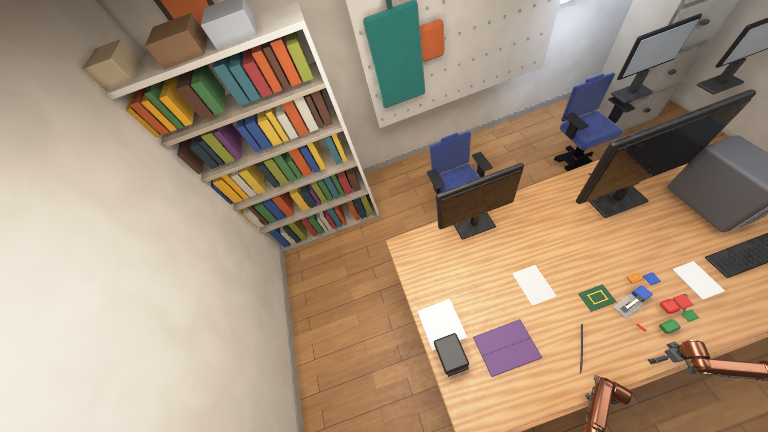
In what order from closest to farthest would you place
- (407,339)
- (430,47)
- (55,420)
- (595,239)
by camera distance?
(55,420) < (595,239) < (430,47) < (407,339)

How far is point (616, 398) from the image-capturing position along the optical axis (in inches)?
55.86

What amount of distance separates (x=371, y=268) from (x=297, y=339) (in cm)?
103.1

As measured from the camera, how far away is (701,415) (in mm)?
2052

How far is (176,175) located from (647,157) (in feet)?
10.319

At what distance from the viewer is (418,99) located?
291.2 centimetres

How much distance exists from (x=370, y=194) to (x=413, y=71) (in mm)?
1270

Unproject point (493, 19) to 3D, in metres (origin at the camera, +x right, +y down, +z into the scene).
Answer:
(0.952, -1.708, 2.508)

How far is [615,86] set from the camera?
3.117 m

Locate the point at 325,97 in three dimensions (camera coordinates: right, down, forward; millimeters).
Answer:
(-508, -1030, 2508)

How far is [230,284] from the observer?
2.256m

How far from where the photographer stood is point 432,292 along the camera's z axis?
2.152 m

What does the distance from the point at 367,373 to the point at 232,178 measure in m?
2.109

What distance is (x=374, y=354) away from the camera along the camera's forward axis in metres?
2.700

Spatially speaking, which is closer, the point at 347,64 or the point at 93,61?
the point at 93,61

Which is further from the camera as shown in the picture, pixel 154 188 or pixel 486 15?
pixel 486 15

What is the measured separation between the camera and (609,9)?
3.146 m

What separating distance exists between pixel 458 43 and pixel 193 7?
2.117 m

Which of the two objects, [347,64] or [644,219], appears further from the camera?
[347,64]

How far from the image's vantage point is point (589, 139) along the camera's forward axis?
2.891m

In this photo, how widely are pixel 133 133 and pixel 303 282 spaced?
6.652 ft

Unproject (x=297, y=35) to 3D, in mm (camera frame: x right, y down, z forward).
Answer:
(-611, -1275, 2038)

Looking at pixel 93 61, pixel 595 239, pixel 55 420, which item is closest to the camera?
pixel 55 420
